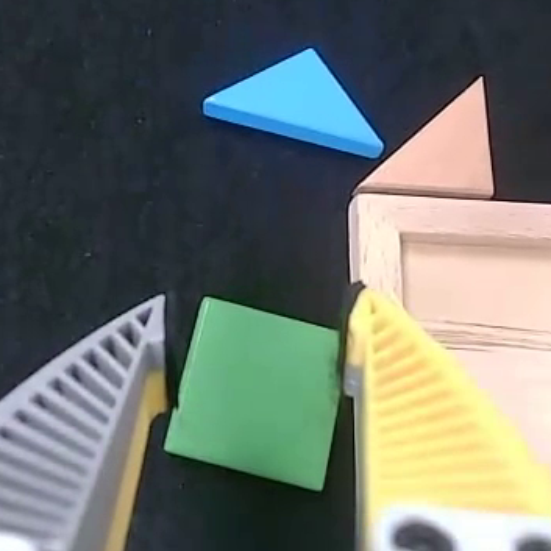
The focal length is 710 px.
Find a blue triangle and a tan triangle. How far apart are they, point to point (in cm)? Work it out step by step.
Blue triangle: pixel (294, 106), depth: about 17.9 cm
Tan triangle: pixel (440, 145), depth: about 17.8 cm
Offset in the image plane: about 3.8 cm
Depth offset = 17.9 - 17.8 = 0.1 cm
Total distance = sqrt(offset in the image plane^2 + depth offset^2) = sqrt(3.8^2 + 0.1^2) = 3.8 cm
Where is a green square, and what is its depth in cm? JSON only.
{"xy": [255, 389], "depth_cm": 15.4}
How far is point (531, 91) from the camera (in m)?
0.193
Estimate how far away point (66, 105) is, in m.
0.182
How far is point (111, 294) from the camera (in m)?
0.167
